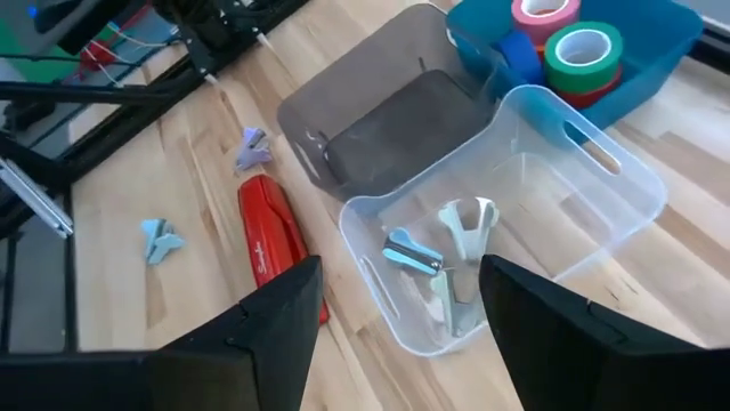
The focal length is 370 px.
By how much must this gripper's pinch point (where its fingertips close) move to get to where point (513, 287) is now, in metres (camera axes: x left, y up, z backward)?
(-0.022, 0.000, 0.024)

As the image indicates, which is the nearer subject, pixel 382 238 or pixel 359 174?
pixel 382 238

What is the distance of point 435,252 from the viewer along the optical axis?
1.074 feet

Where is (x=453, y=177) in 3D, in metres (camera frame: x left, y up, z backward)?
(-0.082, 0.028, -0.372)

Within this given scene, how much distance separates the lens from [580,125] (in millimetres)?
270

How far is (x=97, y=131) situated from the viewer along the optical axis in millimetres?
638

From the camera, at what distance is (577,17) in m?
0.35

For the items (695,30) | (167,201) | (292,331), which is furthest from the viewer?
(167,201)

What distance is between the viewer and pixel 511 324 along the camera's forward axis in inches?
3.40

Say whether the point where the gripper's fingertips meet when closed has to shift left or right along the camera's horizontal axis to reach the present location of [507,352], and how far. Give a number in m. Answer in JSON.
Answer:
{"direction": "right", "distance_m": 0.023}

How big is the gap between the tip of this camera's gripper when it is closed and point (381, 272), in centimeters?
24.9

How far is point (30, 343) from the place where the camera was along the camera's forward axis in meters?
0.49

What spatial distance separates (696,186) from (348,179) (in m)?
0.31

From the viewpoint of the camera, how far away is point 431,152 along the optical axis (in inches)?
15.55

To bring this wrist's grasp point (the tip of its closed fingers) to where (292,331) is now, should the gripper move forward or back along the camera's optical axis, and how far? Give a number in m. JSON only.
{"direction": "back", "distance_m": 0.033}

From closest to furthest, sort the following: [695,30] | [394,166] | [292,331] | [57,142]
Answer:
1. [292,331]
2. [695,30]
3. [394,166]
4. [57,142]

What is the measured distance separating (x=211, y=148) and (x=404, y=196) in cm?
31.5

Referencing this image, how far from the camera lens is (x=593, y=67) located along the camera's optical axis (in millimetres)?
310

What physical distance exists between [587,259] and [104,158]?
725mm

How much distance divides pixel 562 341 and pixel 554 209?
28.5cm

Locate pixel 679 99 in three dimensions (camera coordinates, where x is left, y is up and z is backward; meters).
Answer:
(-0.272, 0.093, -0.322)

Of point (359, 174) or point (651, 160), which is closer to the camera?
point (651, 160)

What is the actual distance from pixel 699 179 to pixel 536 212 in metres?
0.12

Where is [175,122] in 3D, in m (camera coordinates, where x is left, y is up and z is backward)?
(0.321, 0.135, -0.596)

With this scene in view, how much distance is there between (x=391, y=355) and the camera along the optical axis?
0.32 m

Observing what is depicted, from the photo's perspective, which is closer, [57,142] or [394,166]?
[394,166]

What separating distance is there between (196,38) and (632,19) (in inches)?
24.42
